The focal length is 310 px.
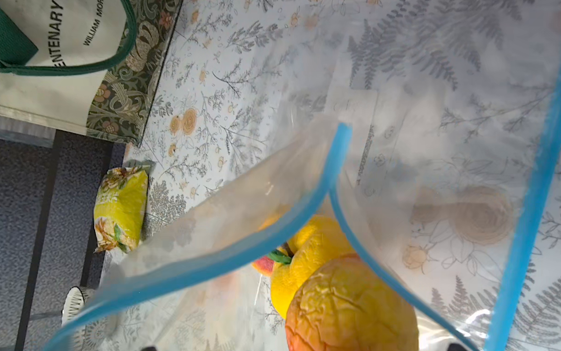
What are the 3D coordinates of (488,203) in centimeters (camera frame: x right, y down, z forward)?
(14.9, 1.9, 21.0)

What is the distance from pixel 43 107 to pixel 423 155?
524mm

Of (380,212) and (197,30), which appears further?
(197,30)

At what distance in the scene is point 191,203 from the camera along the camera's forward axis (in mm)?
450

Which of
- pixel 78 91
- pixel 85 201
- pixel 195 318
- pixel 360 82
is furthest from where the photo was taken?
pixel 85 201

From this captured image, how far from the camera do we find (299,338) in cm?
14.0

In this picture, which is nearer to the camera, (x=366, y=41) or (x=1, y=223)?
(x=366, y=41)

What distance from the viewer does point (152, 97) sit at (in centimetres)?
57.7

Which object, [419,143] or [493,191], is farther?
[419,143]

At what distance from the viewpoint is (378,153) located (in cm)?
27.1

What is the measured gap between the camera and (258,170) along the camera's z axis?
36.1 cm

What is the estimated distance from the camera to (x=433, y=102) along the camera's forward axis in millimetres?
246

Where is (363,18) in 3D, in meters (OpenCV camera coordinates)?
(0.083, -0.143, 0.303)

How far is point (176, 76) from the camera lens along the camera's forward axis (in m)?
0.532

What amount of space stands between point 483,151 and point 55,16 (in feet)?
1.696

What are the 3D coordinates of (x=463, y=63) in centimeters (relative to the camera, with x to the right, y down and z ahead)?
(14.4, -8.1, 23.5)

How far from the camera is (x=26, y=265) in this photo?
590 millimetres

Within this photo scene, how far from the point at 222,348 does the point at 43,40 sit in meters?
0.433

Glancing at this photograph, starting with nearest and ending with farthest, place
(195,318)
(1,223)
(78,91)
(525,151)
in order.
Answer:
(525,151) < (195,318) < (78,91) < (1,223)

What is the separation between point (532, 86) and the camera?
204 millimetres

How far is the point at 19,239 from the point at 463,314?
70.2 centimetres

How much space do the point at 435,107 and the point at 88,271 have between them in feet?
2.336

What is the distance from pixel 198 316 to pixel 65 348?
1.152 feet
